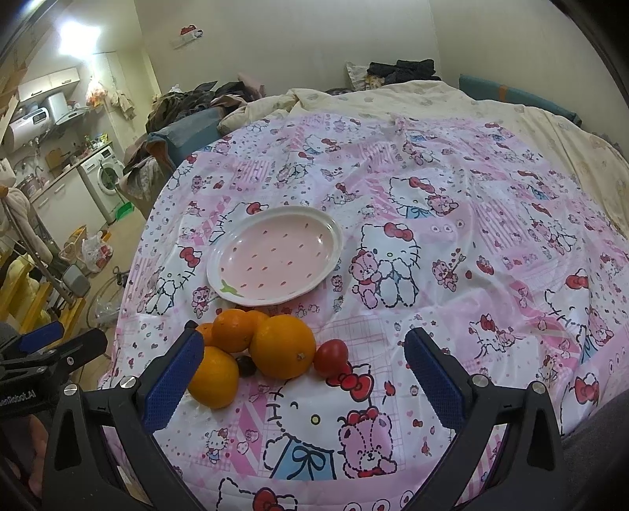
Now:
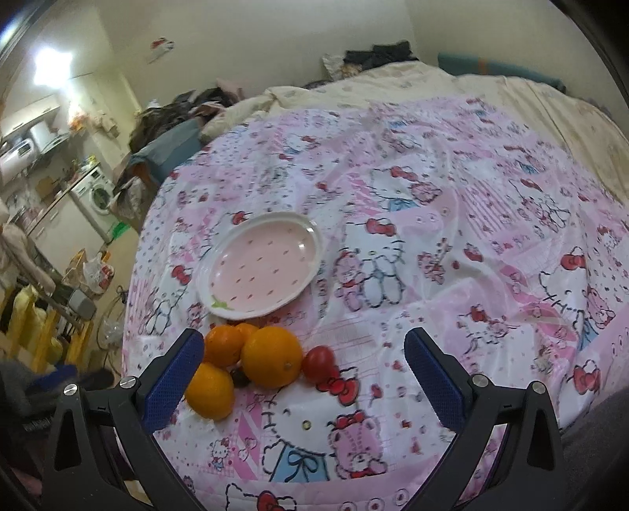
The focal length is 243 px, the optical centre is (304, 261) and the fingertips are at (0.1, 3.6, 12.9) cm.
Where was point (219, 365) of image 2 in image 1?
[226, 350]
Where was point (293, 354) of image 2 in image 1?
[306, 345]
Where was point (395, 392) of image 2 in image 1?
[408, 391]
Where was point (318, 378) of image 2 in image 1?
[330, 372]
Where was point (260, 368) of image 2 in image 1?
[272, 356]
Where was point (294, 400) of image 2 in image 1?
[302, 393]
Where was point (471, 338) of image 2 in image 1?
[481, 344]
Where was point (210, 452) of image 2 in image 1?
[205, 443]
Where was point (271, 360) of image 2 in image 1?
[284, 349]
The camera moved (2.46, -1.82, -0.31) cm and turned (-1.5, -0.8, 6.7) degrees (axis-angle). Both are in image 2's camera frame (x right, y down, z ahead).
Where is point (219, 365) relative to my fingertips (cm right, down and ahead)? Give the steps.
In image 1: (226, 350)
Lens distortion: too large to triangulate
Depth: about 22.2 cm
Right of the camera: about -8.7 cm
Down from the camera: about 10.7 cm
From the fingertips = (right, down, depth) - fingertips = (-8.7, 10.7, 22.2) - (0.1, 3.6, 12.9) = (-8.8, 7.1, 9.3) cm
Is that point where the fingertips would close? no
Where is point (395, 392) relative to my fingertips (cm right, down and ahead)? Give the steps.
In image 1: (408, 391)
Lens distortion: too large to triangulate
Depth: about 17.9 cm
Right of the camera: about 7.9 cm
Down from the camera: about 11.4 cm
From the fingertips = (right, down, depth) - fingertips = (7.9, 11.4, 17.9) - (0.1, 3.6, 12.9) = (7.8, 7.8, 5.0) cm
Is that point where the fingertips would close? no
